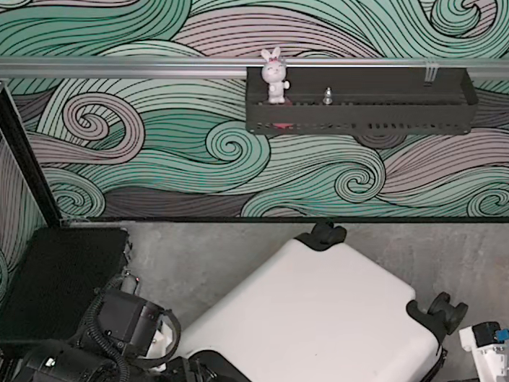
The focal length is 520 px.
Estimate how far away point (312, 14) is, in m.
0.914
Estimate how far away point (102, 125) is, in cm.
109.3
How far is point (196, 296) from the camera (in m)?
1.097
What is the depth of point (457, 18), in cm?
91.9
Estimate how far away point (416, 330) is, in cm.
78.5
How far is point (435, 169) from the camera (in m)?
1.181
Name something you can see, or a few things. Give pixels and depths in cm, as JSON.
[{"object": "white pink bunny figurine", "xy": [273, 69], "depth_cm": 90.1}]
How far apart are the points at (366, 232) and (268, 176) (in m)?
0.259
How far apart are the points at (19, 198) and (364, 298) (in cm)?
77.7
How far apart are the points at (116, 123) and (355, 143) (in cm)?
50.4
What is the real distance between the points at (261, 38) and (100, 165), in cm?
46.7
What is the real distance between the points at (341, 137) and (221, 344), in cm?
58.3
